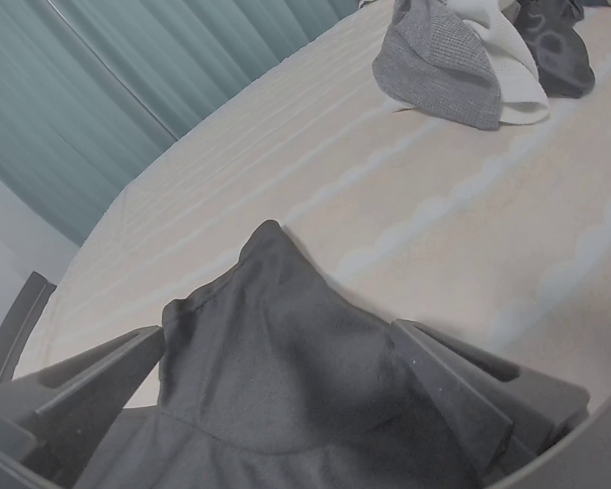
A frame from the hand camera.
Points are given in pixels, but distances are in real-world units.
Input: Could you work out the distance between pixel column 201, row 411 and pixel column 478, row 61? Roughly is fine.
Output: Around 31cm, point to point.
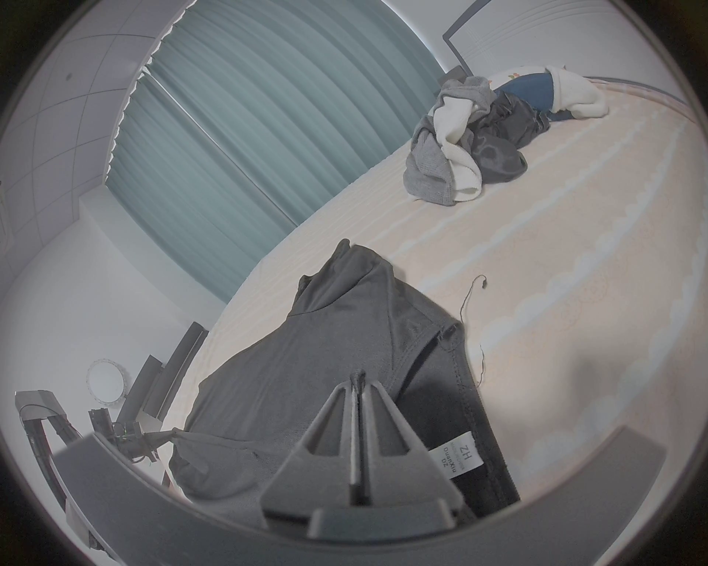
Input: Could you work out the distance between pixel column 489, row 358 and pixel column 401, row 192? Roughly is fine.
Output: Around 39cm, point to point.
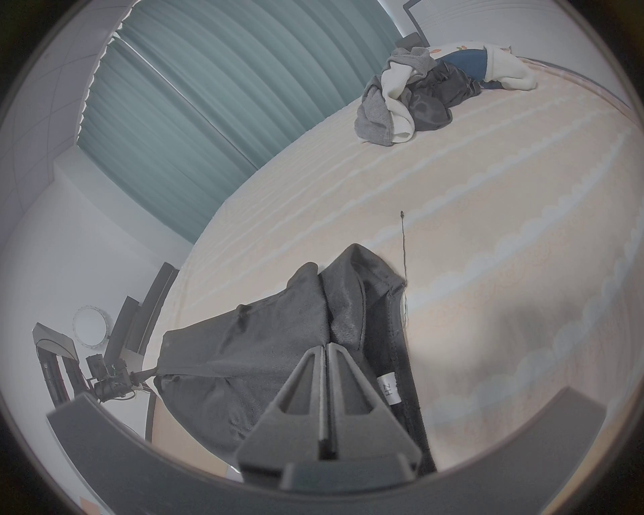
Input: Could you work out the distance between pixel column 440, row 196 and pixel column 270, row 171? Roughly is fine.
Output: Around 82cm, point to point.
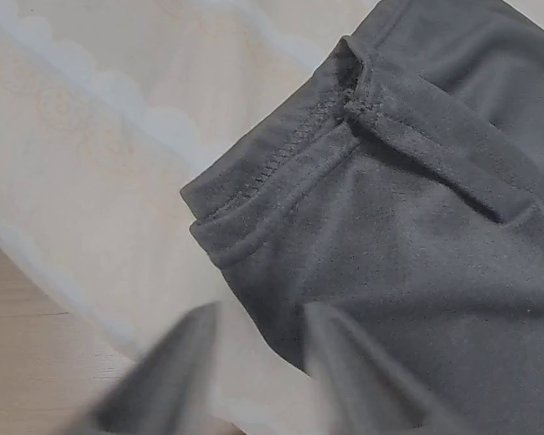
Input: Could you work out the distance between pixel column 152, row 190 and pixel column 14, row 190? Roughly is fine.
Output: Around 5cm, point to point.
